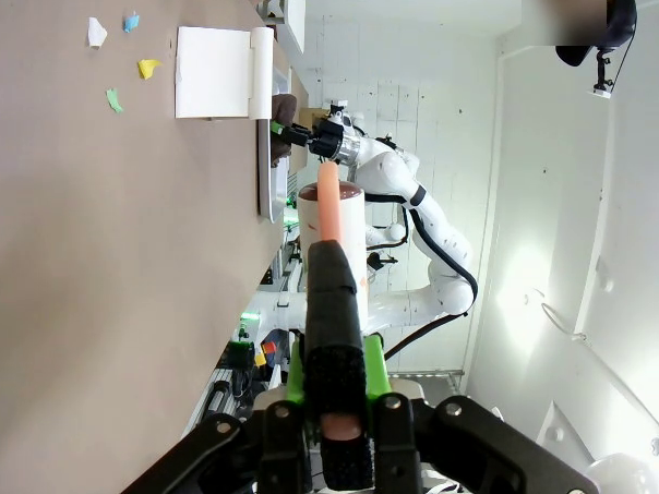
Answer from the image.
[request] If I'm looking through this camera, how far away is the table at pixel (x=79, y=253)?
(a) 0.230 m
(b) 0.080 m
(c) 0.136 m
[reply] (a)
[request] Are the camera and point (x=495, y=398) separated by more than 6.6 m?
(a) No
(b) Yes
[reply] (a)
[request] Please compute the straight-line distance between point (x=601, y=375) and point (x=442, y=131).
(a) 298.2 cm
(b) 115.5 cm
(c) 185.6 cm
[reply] (a)
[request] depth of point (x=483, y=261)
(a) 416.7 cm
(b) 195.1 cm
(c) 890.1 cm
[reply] (a)
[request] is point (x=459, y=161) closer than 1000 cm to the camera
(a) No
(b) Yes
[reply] (b)
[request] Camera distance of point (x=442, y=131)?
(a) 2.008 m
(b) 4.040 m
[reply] (b)
